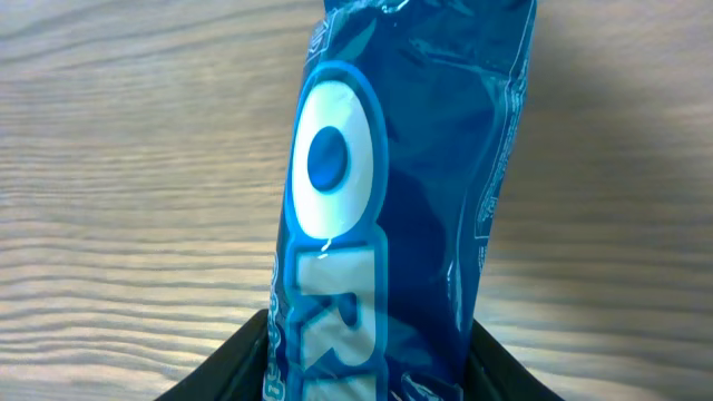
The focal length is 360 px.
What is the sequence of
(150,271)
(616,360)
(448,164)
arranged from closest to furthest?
(448,164) → (616,360) → (150,271)

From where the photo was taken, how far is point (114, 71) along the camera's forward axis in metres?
0.224

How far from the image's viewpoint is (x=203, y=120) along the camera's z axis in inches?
8.29

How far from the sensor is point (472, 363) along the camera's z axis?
6.9 centimetres

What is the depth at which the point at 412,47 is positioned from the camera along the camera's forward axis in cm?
6.3

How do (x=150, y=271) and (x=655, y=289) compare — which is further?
(x=150, y=271)

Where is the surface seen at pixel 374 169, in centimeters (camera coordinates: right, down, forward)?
(0.3, -0.5, 6.3)

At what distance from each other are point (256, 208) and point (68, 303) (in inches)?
5.09

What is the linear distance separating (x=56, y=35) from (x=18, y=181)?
97mm

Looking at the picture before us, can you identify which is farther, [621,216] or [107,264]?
[107,264]

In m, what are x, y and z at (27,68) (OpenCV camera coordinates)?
(-0.216, -0.086, 0.234)

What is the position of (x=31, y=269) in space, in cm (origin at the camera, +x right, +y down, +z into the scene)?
(-20.0, 4.1, 21.8)

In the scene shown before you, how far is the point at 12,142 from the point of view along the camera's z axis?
23.0 cm

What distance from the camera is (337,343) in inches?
2.53

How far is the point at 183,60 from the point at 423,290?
0.714 feet

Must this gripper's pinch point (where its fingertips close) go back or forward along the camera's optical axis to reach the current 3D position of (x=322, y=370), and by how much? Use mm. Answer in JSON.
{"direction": "back", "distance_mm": 30}

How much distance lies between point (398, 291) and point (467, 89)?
3.7 centimetres

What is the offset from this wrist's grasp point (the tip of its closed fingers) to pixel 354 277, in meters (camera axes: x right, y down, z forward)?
(0.000, -0.020, -0.032)

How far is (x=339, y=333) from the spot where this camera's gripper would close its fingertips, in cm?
3.3

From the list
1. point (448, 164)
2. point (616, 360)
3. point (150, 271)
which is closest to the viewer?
point (448, 164)

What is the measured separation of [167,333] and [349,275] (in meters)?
0.183

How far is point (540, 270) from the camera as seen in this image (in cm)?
17.5

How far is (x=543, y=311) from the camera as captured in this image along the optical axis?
0.566 feet

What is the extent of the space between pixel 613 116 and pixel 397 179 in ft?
0.553

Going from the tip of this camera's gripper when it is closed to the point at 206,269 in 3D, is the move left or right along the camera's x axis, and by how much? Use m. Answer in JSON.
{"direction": "left", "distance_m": 0.084}

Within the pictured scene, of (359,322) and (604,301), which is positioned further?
(604,301)

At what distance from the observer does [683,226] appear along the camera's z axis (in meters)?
0.167
